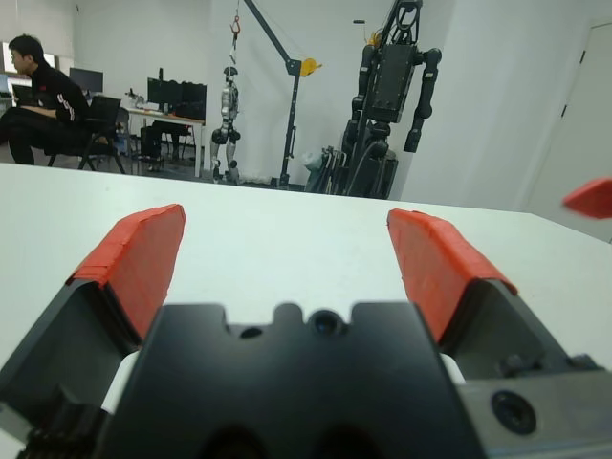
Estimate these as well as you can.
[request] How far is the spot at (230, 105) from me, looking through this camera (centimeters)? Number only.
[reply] 310
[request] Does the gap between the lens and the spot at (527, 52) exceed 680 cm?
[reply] Nope
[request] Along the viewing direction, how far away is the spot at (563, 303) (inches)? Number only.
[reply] 14
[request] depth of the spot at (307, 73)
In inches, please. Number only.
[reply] 129
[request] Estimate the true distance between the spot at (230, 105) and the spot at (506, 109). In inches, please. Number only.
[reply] 113
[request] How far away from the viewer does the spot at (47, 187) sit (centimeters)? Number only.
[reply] 46
